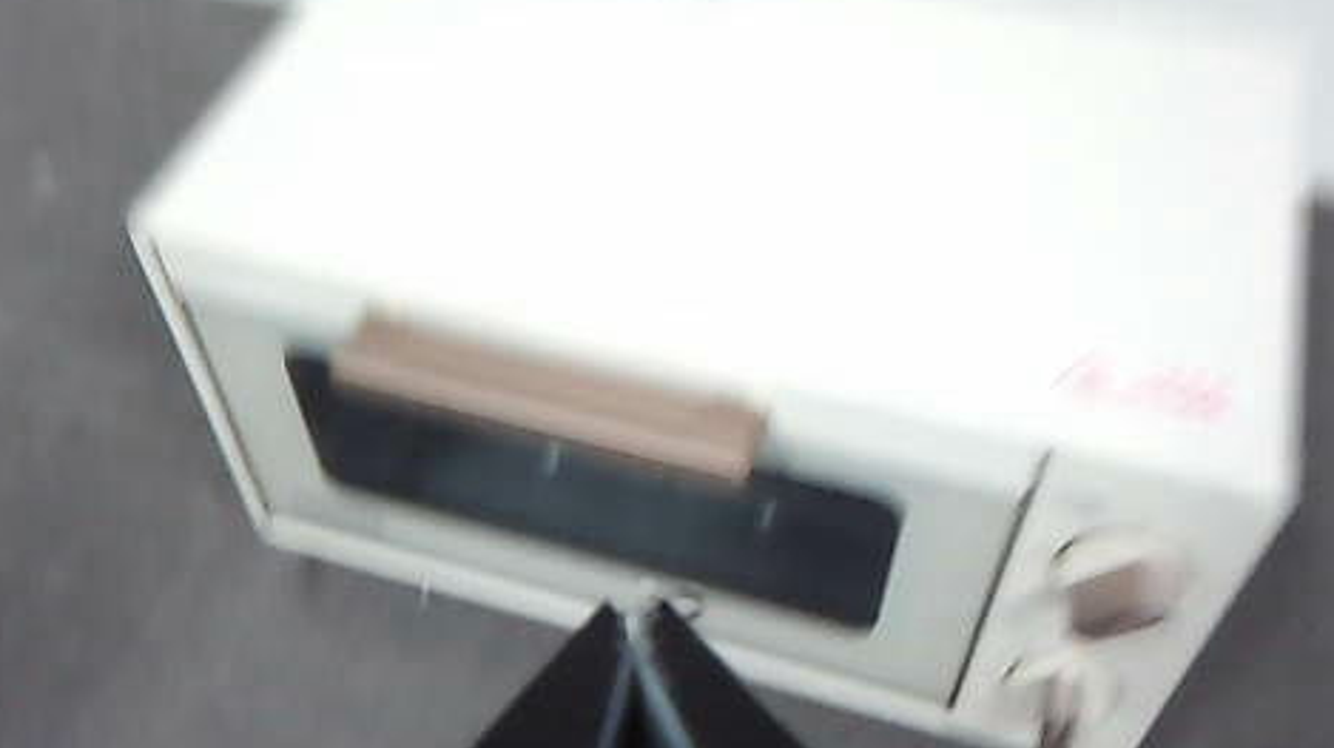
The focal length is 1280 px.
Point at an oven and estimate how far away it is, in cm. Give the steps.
Position in the image: (789, 191)
Edges: (139, 200), (1299, 430)
Size in the image = √((1299 - 139)² + (430 - 200)²) = 1183 px
True size ≈ 36.0 cm
Distance = focal length × true size / size in the image = 1280 × 36.0 / 1183 = 39.0 cm
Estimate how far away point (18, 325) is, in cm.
65.8
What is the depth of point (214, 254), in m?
0.412
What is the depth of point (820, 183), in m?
0.423
